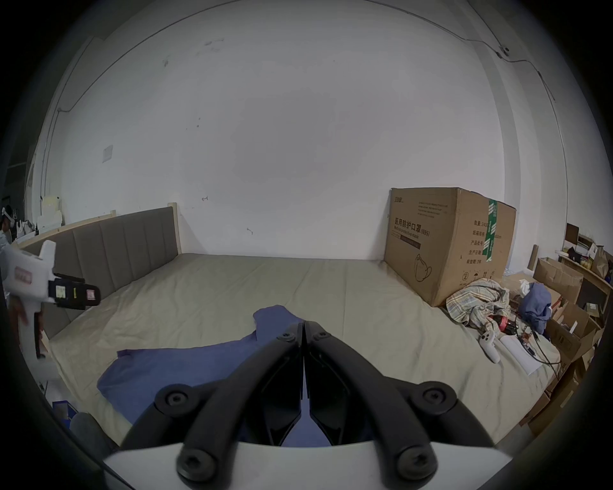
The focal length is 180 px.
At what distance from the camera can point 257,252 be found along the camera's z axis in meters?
1.193

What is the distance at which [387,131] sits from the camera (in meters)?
0.965

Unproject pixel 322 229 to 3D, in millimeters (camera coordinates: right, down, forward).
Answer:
(104, -103, 1154)

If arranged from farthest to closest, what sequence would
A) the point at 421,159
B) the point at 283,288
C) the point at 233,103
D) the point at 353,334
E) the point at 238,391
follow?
1. the point at 421,159
2. the point at 233,103
3. the point at 283,288
4. the point at 353,334
5. the point at 238,391

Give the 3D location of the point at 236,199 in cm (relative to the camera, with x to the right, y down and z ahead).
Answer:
(-45.7, -30.0, 110.2)

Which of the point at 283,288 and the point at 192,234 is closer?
the point at 283,288

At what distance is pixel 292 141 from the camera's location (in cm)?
100.3

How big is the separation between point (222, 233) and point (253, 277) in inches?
19.40

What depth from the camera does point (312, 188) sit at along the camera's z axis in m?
1.085

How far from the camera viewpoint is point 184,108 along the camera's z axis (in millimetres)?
899

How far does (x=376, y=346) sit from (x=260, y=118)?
1.311m

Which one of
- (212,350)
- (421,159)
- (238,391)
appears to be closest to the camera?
(238,391)

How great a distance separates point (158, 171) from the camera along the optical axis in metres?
1.022

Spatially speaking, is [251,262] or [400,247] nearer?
[400,247]

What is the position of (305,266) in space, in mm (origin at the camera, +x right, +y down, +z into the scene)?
(-6, 120, 1031)

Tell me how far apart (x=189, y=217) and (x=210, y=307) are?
84.9cm

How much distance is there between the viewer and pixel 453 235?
0.537 m

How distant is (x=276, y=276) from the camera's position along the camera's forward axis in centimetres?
88.2

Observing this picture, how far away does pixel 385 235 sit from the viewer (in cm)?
116.6

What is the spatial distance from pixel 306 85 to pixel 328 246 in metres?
1.100

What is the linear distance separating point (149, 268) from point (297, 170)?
1092 millimetres

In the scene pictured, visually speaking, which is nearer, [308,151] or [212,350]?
[212,350]

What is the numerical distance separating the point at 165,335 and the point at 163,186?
117.6 cm
